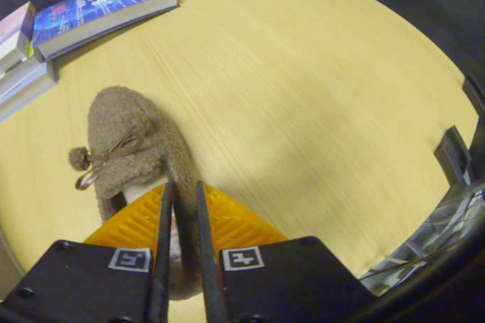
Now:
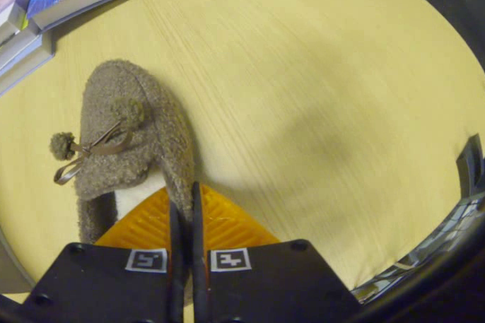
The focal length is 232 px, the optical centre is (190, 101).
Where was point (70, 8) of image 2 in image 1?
[72, 40]
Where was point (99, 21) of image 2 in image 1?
[98, 51]
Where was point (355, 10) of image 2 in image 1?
[327, 31]
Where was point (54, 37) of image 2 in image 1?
[56, 66]
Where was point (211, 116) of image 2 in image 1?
[201, 132]
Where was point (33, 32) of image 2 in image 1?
[38, 60]
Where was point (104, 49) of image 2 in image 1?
[104, 77]
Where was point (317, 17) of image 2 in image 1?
[291, 41]
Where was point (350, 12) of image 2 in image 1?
[322, 33]
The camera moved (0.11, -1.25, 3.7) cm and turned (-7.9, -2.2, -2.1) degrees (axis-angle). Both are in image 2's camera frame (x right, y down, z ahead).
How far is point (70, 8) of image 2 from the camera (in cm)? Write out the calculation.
In image 1: (72, 40)
Lens distortion: too large to triangulate
Depth by eye ≈ 28.7 cm
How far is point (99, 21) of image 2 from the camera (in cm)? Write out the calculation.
In image 1: (98, 51)
Lens distortion: too large to triangulate
Depth by eye ≈ 31.0 cm
